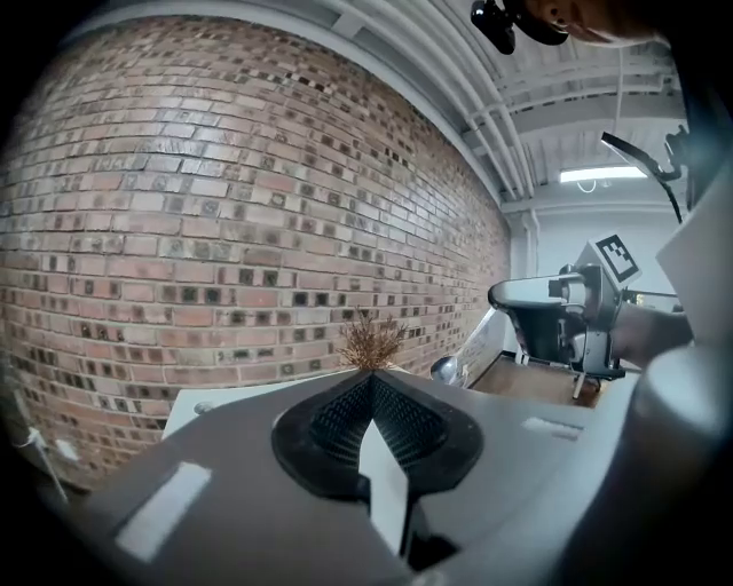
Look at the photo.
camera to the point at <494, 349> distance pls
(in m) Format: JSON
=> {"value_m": 2.141}
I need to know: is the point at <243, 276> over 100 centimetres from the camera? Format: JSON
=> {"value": false}
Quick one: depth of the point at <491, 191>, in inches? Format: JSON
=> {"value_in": 72.1}
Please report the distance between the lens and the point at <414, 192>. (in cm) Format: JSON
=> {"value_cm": 84.2}
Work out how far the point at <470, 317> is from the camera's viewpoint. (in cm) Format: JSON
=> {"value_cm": 139.8}
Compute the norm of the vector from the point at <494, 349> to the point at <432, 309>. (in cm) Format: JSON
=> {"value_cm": 200.9}
